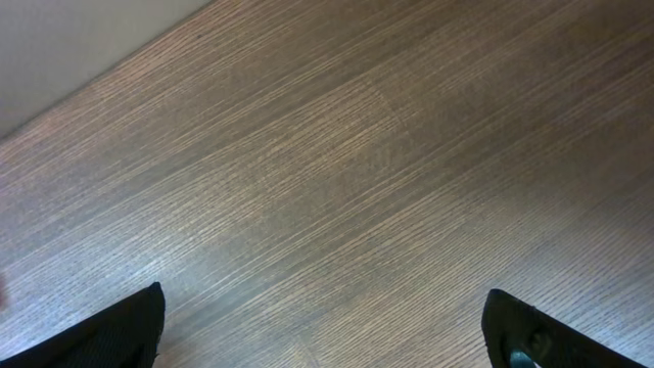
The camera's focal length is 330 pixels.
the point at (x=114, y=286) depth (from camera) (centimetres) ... 27.9
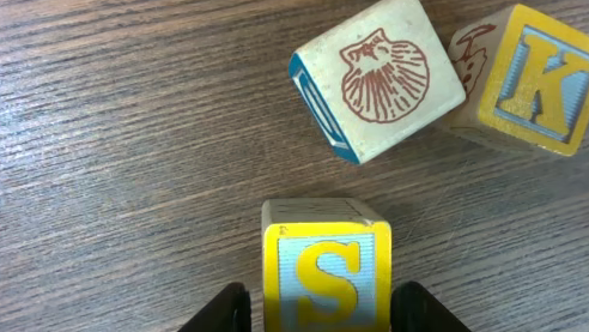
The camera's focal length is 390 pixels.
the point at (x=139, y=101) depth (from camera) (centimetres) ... 11.2
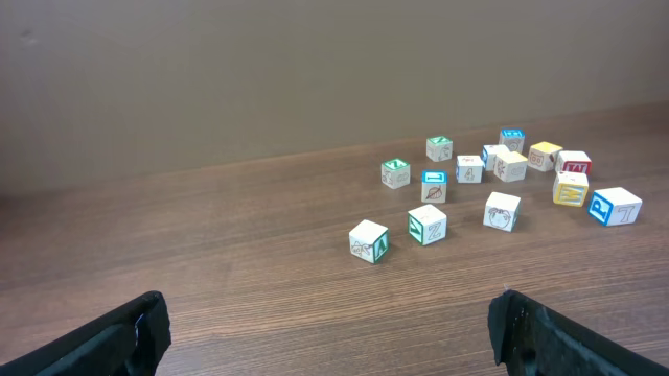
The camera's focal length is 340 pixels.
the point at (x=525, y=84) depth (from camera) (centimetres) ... 61.3
